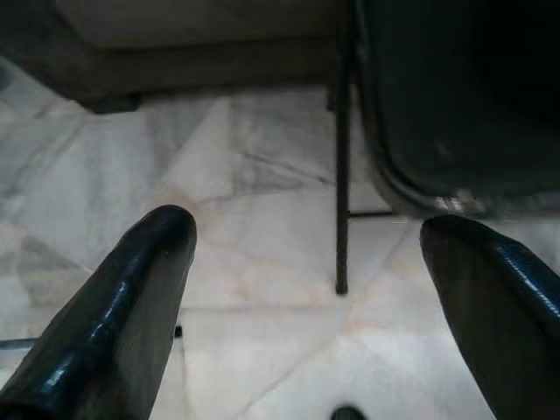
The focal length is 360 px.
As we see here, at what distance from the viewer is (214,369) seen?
2.150ft

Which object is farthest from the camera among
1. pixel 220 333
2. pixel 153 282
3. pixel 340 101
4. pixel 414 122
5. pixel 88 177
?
pixel 88 177

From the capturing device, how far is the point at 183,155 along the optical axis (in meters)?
0.83

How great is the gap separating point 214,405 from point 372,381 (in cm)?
28.6

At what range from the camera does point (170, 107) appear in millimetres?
873

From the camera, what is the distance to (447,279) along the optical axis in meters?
0.09

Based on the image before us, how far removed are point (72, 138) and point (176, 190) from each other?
321 millimetres

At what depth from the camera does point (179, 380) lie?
65.4 cm

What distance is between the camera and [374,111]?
354 millimetres

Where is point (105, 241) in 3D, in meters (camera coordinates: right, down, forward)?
(-0.398, 0.069, 0.782)

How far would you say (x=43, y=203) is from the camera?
32.61 inches

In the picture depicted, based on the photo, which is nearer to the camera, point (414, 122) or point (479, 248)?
point (479, 248)

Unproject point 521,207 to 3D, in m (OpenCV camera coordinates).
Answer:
(0.202, -0.003, 0.299)

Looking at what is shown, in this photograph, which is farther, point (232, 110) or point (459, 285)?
point (232, 110)

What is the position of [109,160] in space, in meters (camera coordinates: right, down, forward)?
(-0.420, -0.121, 0.844)

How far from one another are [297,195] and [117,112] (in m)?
0.51

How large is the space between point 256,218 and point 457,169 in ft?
1.62

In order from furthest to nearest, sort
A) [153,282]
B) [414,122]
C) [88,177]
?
1. [88,177]
2. [414,122]
3. [153,282]

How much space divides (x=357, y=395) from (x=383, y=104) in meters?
0.51

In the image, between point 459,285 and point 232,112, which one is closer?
point 459,285

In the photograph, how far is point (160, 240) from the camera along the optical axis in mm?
79

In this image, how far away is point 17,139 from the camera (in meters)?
0.89

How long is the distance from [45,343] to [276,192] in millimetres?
723
